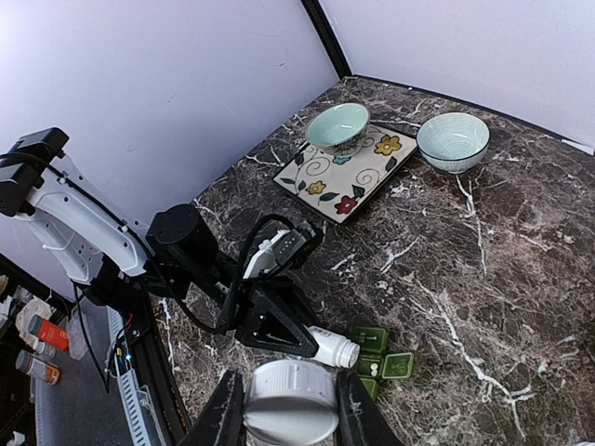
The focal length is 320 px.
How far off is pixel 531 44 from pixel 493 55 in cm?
8.3

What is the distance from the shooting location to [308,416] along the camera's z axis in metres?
0.080

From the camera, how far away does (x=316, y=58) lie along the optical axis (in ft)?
2.559

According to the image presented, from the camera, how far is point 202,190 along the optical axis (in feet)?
2.604

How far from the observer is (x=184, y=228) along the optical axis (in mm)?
328

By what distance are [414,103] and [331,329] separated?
0.473 m

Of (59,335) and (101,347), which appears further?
(59,335)

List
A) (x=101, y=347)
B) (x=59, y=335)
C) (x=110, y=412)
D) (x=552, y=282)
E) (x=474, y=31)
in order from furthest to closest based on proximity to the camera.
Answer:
(x=59, y=335), (x=101, y=347), (x=110, y=412), (x=474, y=31), (x=552, y=282)

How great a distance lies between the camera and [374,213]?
46.6 centimetres

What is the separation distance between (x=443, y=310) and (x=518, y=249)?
0.407 feet

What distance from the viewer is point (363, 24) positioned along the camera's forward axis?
2.035 feet

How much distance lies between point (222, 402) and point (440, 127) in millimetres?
491

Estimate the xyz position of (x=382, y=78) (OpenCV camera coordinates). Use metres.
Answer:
(0.237, -0.367, 0.726)

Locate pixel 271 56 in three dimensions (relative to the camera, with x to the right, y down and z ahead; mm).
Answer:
(-42, -417, 720)

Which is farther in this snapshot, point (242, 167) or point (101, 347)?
point (242, 167)

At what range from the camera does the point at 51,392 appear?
549 millimetres

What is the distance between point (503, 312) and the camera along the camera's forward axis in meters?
0.291
